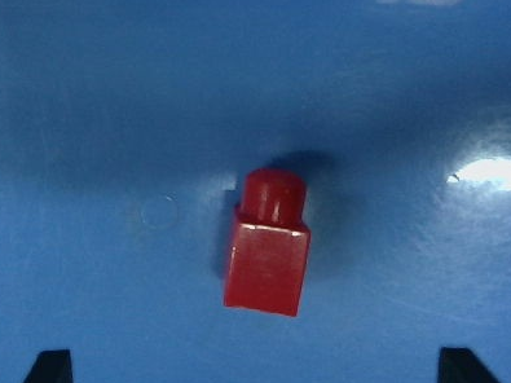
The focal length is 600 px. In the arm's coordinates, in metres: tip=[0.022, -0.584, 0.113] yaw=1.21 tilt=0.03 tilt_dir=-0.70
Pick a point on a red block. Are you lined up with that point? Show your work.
Red block: pixel (269, 233)
Where the gripper would land: (244, 254)
Error right in the picture ≈ 0.010 m
Error up in the picture ≈ 0.009 m
Picture right, in the arm's axes = (cos(yaw), sin(yaw)) = (cos(1.21), sin(1.21)) = (0.353, 0.936)
Picture up, in the arm's axes = (-sin(yaw), cos(yaw)) = (-0.936, 0.353)
Move = error right · picture right + error up · picture up = 0.010 · (0.353, 0.936) + 0.009 · (-0.936, 0.353) = (-0.005, 0.013) m
Goal = tip + move = (0.022, -0.584) + (-0.005, 0.013) = (0.017, -0.571) m
Distance to move = √((-0.005)² + 0.013²) = 0.014 m
Lined up (within 0.02 m)? 0.014 < 0.02, so yes
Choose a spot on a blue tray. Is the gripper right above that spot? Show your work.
Blue tray: pixel (57, 75)
Where the gripper would land: (244, 254)
Error right in the picture ≈ -0.081 m
Error up in the picture ≈ 0.073 m
Picture right, in the arm's axes = (cos(yaw), sin(yaw)) = (cos(1.21), sin(1.21)) = (0.353, 0.936)
Picture up, in the arm's axes = (-sin(yaw), cos(yaw)) = (-0.936, 0.353)
Move = error right · picture right + error up · picture up = -0.081 · (0.353, 0.936) + 0.073 · (-0.936, 0.353) = (-0.097, -0.050) m
Goal = tip + move = (0.022, -0.584) + (-0.097, -0.050) = (-0.075, -0.634) m
Distance to move = √((-0.097)² + (-0.050)²) = 0.109 m
Lined up (within 0.02 m)? 0.109 ≥ 0.02, so no
